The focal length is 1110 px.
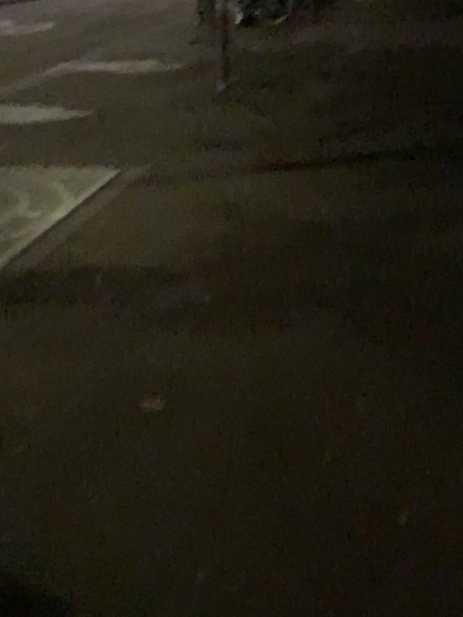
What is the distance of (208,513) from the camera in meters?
2.64

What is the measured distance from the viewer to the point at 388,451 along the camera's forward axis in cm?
292

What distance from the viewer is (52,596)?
233 cm

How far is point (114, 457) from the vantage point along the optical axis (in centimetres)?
292

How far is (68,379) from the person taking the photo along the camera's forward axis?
134 inches

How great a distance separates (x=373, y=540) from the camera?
253cm

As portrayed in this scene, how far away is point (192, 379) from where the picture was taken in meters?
3.39

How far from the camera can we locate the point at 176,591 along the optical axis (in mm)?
2348

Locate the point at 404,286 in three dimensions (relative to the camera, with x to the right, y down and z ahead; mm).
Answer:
(640, -86, 4174)

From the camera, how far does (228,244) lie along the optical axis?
187 inches
